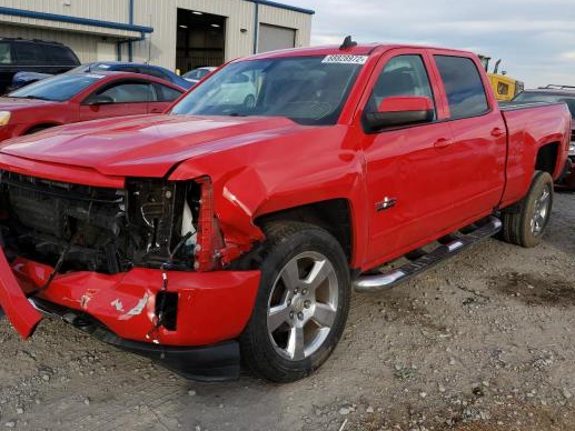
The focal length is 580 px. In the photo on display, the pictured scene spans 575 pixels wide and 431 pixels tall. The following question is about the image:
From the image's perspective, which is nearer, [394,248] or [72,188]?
[72,188]

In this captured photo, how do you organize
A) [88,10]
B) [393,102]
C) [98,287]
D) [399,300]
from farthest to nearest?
1. [88,10]
2. [399,300]
3. [393,102]
4. [98,287]

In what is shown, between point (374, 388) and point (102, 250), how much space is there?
1.59 meters

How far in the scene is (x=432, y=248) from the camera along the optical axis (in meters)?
5.45

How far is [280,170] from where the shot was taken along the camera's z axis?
280 centimetres

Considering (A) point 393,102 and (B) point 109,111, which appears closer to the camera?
(A) point 393,102

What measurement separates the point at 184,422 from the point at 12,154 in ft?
5.45

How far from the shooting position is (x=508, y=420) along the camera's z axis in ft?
9.40

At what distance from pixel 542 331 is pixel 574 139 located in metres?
6.45

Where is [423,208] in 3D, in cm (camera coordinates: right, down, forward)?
(91, -5, 388)

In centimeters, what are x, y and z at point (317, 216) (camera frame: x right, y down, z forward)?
(17, 0, 328)

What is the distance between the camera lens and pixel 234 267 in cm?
266

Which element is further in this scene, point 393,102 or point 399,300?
point 399,300

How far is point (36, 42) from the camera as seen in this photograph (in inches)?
502

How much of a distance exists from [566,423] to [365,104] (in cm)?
198

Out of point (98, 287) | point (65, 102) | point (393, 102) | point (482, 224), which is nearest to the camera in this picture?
point (98, 287)

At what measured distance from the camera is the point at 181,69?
38.6 meters

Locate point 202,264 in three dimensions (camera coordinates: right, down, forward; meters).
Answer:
(-0.38, 0.22, 2.55)

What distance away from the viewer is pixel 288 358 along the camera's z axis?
299 cm

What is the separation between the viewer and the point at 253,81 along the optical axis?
4071 millimetres

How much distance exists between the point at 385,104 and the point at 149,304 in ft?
5.74

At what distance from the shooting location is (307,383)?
312 cm

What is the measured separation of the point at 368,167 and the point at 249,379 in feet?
4.45
